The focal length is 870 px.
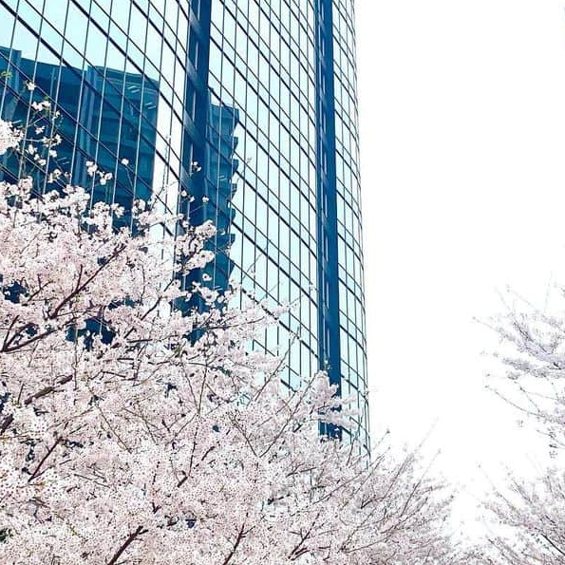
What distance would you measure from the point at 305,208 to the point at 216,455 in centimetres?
3334

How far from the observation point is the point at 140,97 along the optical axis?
2920 cm

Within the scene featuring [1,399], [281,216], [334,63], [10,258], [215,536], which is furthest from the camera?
[334,63]

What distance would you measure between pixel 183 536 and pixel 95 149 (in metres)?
19.5

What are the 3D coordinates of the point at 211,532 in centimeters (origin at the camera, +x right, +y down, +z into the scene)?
(-75, 265, 929)

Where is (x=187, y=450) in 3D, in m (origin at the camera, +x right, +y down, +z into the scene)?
(-0.96, 1.71, 8.95)

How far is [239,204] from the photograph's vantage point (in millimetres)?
35398

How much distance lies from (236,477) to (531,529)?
25.7 ft

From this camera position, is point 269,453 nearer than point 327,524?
No

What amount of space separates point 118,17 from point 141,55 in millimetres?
1499

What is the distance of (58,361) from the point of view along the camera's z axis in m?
10.9

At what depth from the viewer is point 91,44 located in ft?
89.2

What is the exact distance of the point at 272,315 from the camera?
65.2 feet

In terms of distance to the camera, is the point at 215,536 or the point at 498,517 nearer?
the point at 215,536

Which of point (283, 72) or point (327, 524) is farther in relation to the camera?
point (283, 72)

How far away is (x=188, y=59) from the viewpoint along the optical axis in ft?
112

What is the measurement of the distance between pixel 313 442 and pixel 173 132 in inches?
649

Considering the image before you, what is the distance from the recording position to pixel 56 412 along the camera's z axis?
967cm

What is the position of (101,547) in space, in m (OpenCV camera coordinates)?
(-1.67, 2.46, 8.22)

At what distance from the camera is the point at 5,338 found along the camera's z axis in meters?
10.7

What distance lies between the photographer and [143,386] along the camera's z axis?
11.5 m

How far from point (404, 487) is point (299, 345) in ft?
59.8

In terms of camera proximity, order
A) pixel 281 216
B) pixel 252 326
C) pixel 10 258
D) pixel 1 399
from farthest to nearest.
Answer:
pixel 281 216 → pixel 252 326 → pixel 1 399 → pixel 10 258
